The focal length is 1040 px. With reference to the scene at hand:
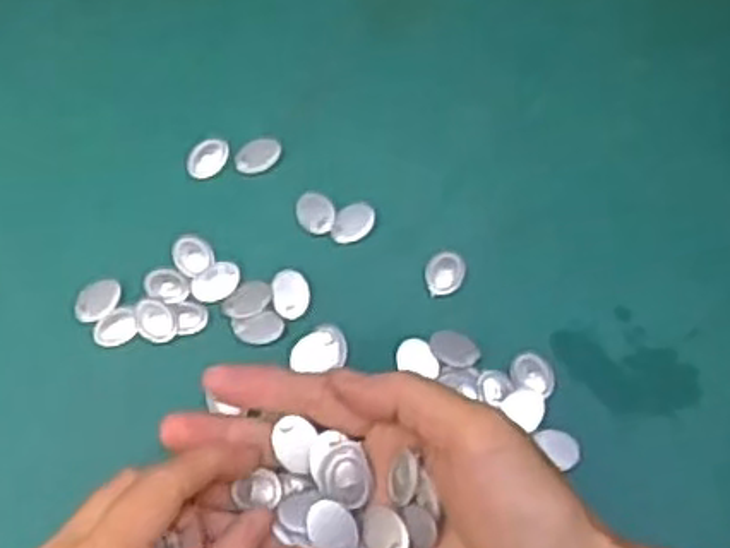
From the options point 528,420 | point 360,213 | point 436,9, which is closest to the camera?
point 528,420

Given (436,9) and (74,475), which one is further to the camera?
(436,9)

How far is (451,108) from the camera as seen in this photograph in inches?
17.52

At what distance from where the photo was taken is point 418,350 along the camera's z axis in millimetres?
397

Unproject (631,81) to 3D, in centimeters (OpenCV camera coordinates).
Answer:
(11.7, -8.4, 44.7)

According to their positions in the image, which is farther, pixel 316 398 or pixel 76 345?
pixel 76 345

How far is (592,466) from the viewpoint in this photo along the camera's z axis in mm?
385

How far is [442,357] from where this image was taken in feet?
1.300

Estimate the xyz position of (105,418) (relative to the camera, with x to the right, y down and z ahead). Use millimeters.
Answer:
(-97, 54, 396)

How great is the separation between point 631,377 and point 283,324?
0.443 ft

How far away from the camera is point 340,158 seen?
0.432 m

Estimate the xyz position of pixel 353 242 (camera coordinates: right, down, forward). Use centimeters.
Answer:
(-0.4, -1.3, 41.7)

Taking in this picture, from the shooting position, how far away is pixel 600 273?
417mm

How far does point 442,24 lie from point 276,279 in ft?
0.470

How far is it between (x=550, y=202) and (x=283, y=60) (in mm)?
132

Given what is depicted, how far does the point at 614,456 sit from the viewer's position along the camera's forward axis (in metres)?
0.389

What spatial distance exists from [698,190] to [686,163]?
0.046ft

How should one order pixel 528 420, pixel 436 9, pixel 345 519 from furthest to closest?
1. pixel 436 9
2. pixel 528 420
3. pixel 345 519

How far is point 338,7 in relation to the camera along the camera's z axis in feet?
1.518

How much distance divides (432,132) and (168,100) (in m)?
0.115

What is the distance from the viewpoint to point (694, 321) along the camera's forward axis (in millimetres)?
402

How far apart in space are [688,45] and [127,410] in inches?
11.26

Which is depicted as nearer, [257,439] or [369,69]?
[257,439]
